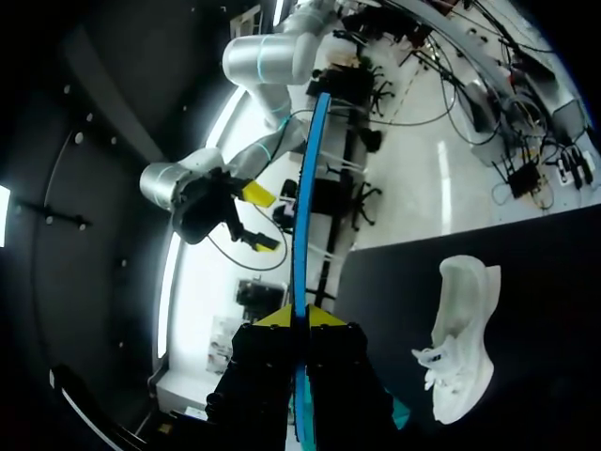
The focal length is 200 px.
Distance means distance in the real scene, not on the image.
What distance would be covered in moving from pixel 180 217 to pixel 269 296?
251.1 centimetres

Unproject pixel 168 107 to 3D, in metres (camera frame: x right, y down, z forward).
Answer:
(-2.197, -2.037, 2.258)

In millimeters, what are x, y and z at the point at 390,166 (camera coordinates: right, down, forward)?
(1037, -744, 2066)

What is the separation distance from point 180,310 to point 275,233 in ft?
7.152

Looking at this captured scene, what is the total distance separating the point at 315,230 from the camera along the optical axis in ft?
10.750

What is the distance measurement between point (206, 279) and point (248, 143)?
8.281 feet

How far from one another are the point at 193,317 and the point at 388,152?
384.4cm

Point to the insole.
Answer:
(302, 188)

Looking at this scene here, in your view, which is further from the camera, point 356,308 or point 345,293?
point 345,293

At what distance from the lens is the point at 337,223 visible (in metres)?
3.309

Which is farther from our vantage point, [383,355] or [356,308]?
[356,308]

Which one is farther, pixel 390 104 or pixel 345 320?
pixel 390 104

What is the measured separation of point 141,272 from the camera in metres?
2.348

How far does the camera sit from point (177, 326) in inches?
107.45

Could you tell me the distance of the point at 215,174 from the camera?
0.259m

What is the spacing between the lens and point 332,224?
131.35 inches

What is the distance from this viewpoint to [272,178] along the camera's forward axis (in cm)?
333.3

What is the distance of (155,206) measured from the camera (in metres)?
2.531
